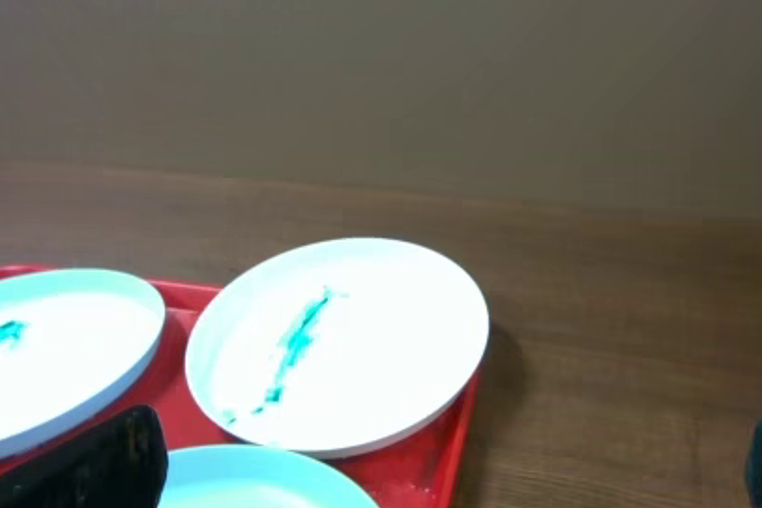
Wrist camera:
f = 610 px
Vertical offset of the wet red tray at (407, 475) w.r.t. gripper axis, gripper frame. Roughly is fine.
down: 178 mm

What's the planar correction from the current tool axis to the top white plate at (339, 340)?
left: 77 mm, then down: 166 mm

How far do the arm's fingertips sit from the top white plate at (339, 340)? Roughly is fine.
310 mm

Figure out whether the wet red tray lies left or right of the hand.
left

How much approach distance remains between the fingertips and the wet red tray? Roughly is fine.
154 mm

